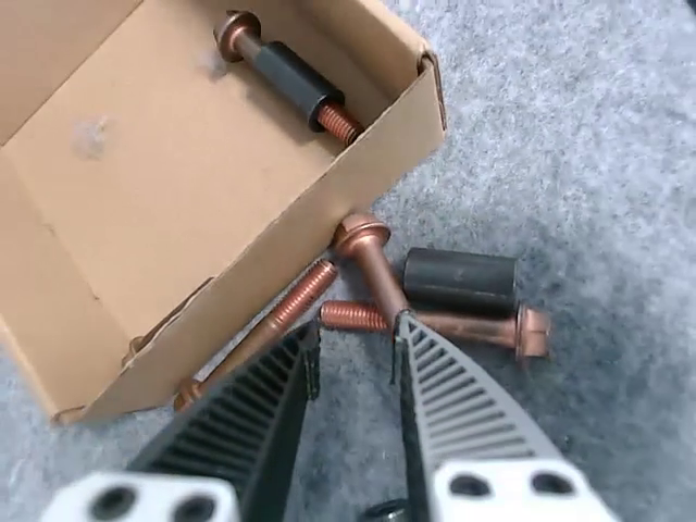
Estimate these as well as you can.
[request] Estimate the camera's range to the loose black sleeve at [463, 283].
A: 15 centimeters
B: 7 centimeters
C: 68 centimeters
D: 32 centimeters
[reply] A
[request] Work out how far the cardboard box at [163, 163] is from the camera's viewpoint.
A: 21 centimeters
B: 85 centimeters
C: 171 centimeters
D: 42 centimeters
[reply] A
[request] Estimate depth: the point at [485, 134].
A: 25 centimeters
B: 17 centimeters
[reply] B
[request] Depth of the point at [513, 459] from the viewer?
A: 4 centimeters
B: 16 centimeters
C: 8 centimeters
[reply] C
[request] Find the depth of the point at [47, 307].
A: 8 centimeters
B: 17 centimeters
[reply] B
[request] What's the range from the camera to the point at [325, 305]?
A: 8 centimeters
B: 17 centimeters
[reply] B
